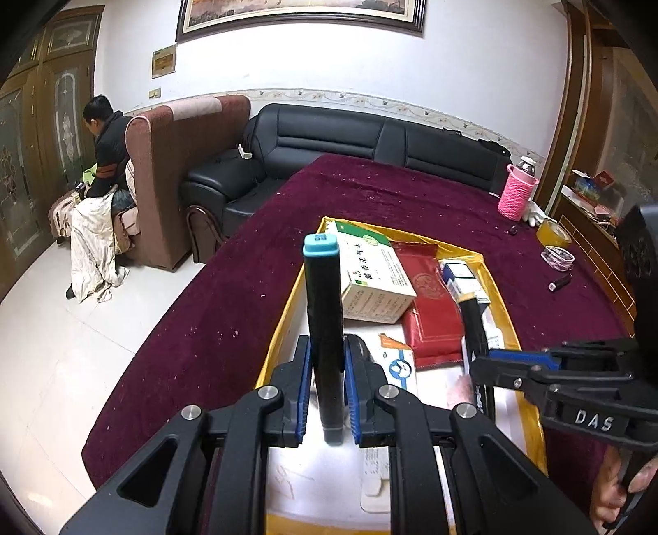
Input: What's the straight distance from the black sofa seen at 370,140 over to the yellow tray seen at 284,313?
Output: 57.3 inches.
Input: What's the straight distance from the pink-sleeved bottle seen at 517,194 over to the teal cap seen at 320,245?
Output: 26.5 inches.
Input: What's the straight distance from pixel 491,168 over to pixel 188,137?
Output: 71.3 inches.
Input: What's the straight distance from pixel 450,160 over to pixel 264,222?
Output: 57.0 inches.
